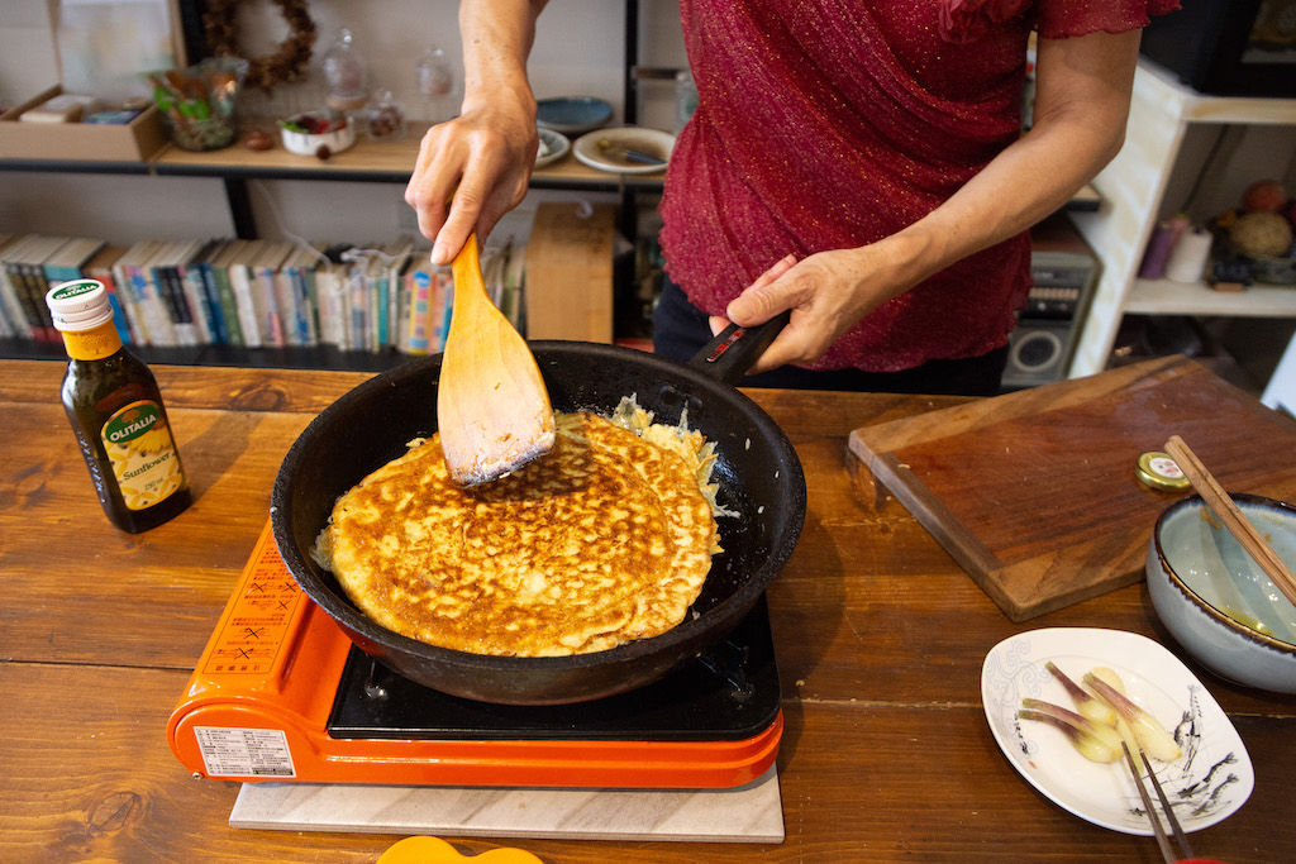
The width across the oil bottle near <115, 414> works out to 5.6 cm.
For the wooden spatula near <489, 386>, the width is 6.7 cm.
Out of the wooden spatula near <489, 386> and the glass jar near <344, 72>, the one further from the camera is the glass jar.
At full length, the book on shelf near <179, 291> measures close to 15.8 cm.
The estimate for the length of the oil bottle near <115, 414> is 16.0 cm.
From the lens, the egg pancake in pan near <534, 542> is about 65.6 cm away.
The true length of the egg pancake in pan near <534, 542>, not its pixel size, is 24.1 cm.
